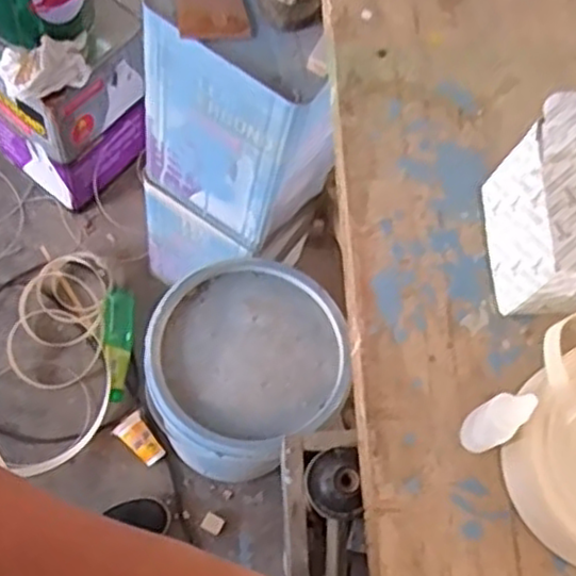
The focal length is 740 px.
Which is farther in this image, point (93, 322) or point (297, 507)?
point (93, 322)

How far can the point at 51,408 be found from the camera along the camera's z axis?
53.78 inches

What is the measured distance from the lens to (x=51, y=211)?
155.3cm

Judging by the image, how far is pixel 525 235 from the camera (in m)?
0.600

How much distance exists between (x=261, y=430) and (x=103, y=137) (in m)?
0.719

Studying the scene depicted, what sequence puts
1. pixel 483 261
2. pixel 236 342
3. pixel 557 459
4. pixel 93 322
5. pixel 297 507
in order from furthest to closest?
pixel 93 322, pixel 236 342, pixel 297 507, pixel 483 261, pixel 557 459

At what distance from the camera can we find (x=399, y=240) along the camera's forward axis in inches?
25.41

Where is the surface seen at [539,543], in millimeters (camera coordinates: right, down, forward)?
(192, 197, 561)

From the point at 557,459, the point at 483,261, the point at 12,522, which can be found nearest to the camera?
the point at 12,522

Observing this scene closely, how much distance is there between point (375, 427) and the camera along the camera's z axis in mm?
579

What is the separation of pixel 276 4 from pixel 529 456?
1.934ft

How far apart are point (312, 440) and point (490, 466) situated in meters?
0.212

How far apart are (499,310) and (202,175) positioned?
0.602 meters

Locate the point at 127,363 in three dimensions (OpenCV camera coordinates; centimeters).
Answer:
(-31.1, 14.8, 139.5)

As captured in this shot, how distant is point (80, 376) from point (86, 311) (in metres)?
0.130

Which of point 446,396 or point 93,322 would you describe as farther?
point 93,322

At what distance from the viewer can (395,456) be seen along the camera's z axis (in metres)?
0.568

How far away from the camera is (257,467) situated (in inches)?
53.38

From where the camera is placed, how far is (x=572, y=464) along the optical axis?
55.0cm

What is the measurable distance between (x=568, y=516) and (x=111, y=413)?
100.7 cm

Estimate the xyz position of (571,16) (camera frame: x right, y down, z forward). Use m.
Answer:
(0.258, -0.243, 0.768)

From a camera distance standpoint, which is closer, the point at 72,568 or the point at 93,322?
the point at 72,568

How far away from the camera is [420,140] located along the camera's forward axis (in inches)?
27.32
